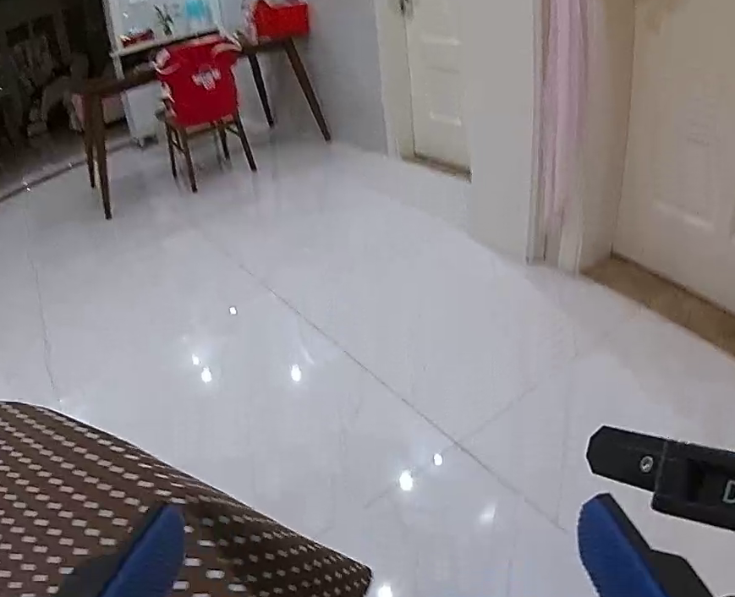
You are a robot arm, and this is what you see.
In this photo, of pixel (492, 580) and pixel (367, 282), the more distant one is pixel (367, 282).
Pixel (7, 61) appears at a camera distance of 374cm.
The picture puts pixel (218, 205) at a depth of 247cm.
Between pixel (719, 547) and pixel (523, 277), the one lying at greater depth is pixel (523, 277).
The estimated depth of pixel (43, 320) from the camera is 180cm.
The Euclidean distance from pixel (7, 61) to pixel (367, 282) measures 459cm.
